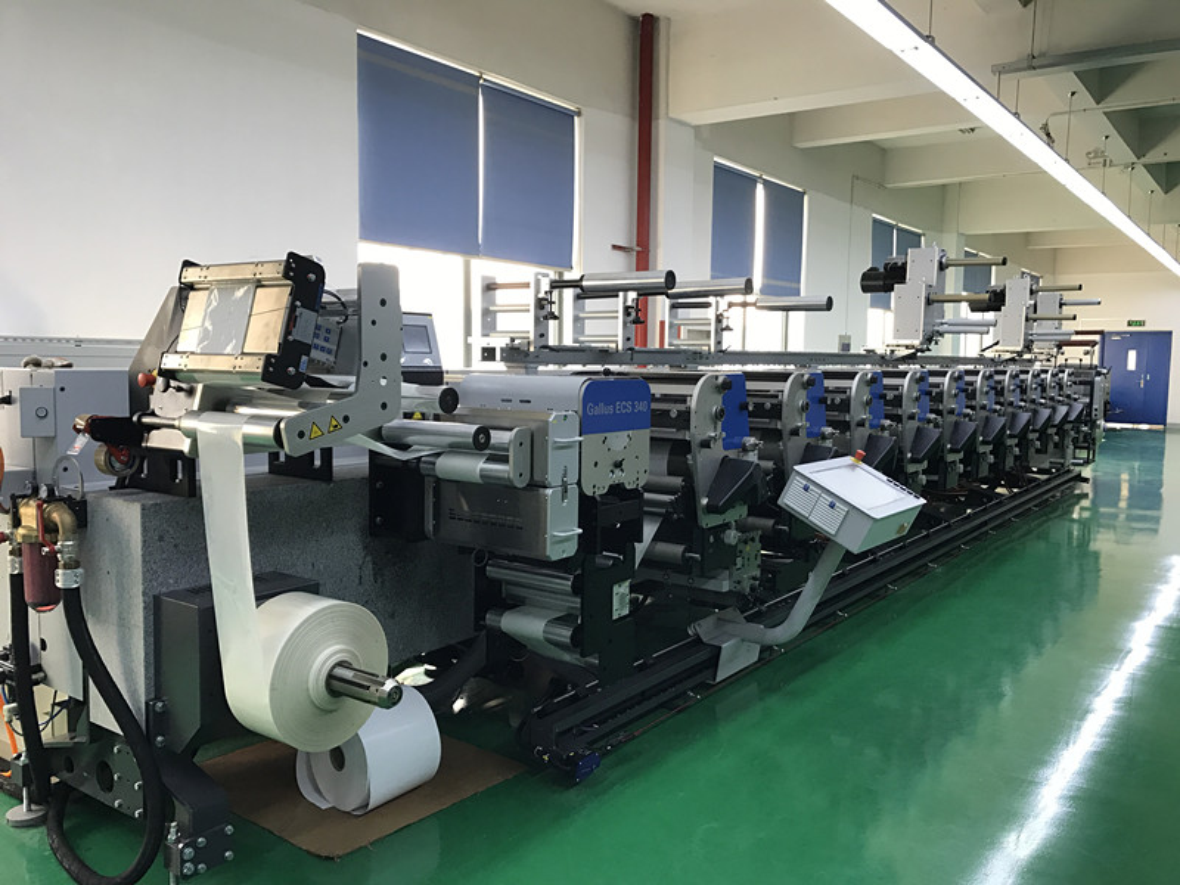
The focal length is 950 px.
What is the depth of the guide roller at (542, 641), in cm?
296.7
